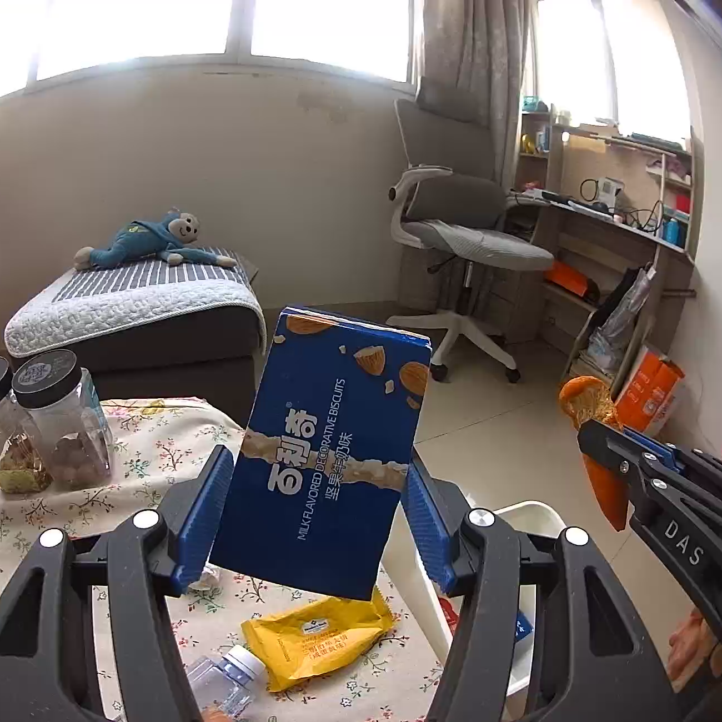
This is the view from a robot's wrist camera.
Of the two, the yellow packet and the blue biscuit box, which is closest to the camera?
The blue biscuit box is the nearer one.

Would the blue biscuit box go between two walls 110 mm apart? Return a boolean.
True

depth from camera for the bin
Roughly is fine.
355 mm, roughly.

